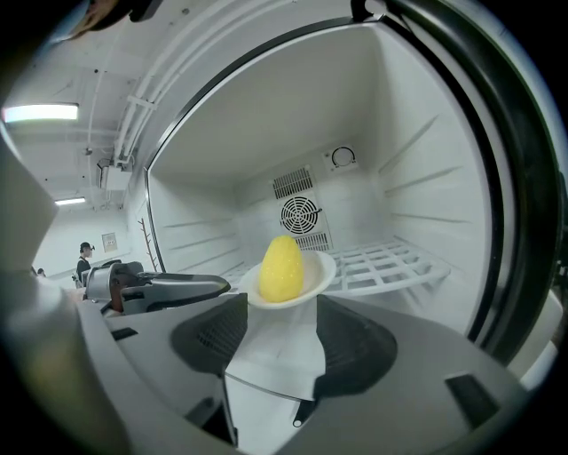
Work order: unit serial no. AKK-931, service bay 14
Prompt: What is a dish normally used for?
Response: It is used to hold or serve food.

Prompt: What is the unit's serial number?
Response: AKK-931

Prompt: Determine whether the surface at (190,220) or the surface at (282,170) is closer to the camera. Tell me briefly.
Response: The surface at (190,220) is nearer.

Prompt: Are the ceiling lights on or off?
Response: On

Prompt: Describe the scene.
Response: A gripper holds a white dish with a yellow, rounded object in it, in front of an open, white-lined compartment that looks like a fridge or freezer. The compartment has a white wire-style shelf and vents on its back wall. Behind it on the left is a white room with ceiling lights and a person in a dark cap.

